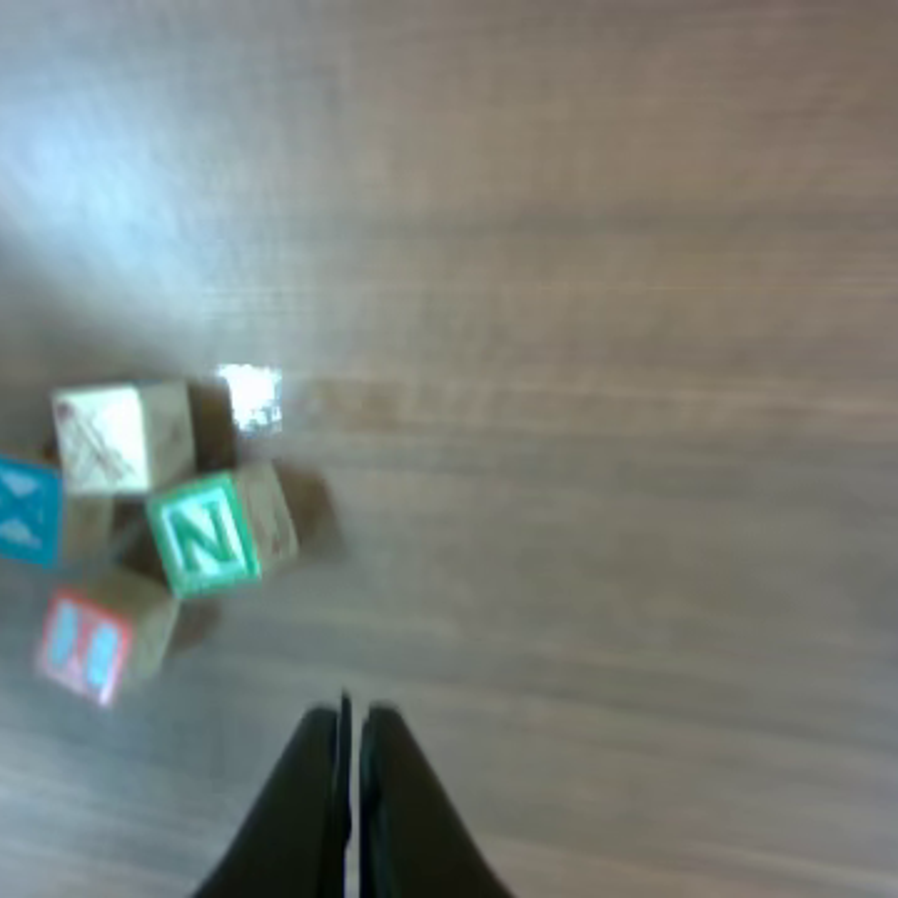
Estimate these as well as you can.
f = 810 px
### A puck slides from the green-faced cube near (x=220, y=522) horizontally toward the right border of the image. Will it go over the image's central vertical line?
yes

### Suppose the image is cut down the middle and the two halves trade places. Would the cream cube near (x=125, y=437) then sit in the right-hand half?
yes

